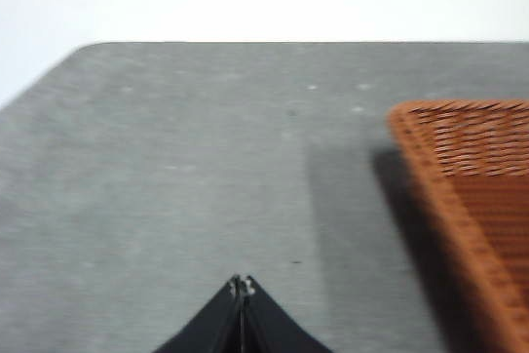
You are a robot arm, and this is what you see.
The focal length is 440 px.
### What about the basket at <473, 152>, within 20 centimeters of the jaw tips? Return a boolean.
false

